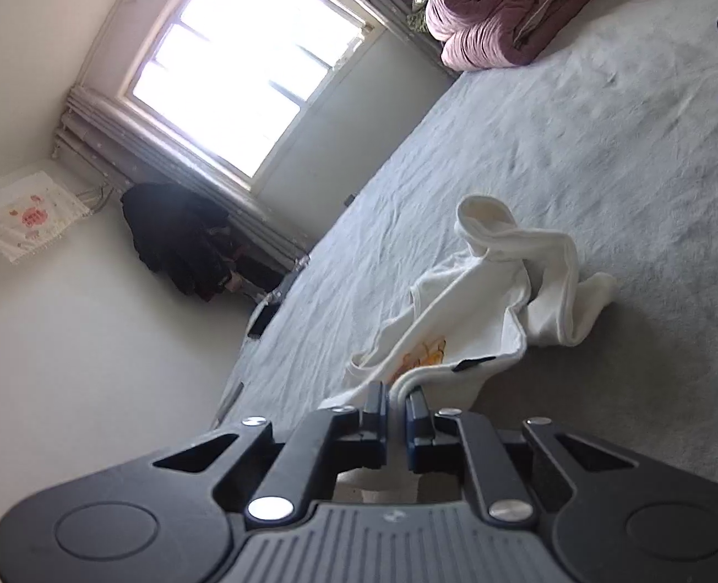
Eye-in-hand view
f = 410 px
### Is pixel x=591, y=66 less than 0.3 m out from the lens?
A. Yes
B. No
B

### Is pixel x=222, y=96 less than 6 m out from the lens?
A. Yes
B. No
A

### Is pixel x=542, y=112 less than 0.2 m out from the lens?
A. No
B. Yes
A

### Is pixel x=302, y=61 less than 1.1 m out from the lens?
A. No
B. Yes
A

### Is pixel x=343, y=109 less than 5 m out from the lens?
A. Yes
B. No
A

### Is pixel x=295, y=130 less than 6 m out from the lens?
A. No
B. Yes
B

